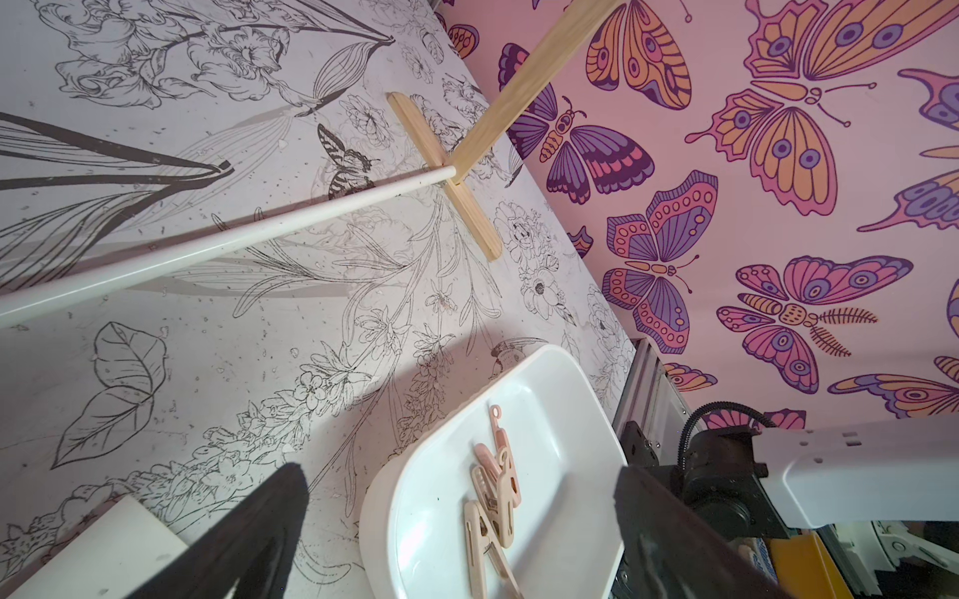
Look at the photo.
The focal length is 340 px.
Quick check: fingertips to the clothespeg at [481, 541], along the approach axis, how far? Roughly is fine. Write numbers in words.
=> three inches
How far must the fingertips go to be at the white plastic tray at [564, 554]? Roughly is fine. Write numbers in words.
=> ten inches
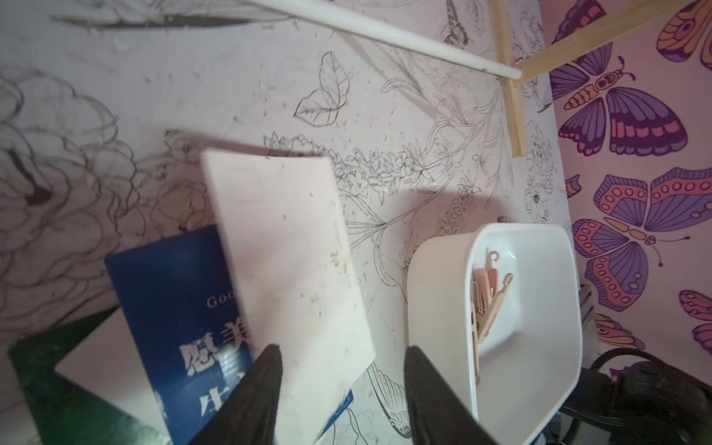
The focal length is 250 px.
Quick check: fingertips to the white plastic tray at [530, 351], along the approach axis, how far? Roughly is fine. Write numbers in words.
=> six inches
